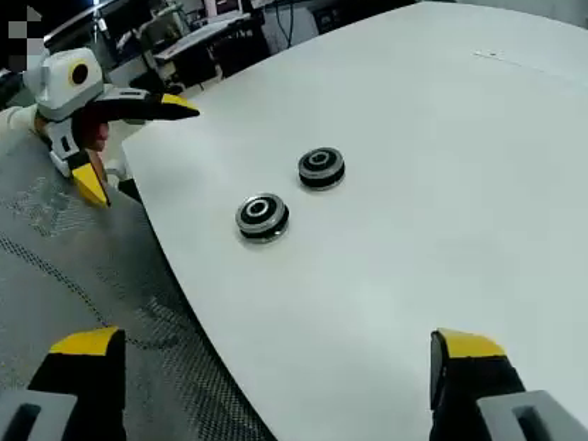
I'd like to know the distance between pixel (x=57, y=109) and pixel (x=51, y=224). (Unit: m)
About 0.127 meters.

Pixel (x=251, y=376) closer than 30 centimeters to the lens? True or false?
True.

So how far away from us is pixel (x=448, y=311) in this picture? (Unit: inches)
About 6.4 inches.

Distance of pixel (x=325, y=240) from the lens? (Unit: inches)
About 9.0 inches.

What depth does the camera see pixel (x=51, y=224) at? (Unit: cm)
About 18.8 centimeters.

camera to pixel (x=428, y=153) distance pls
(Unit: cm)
About 26.6 centimeters.

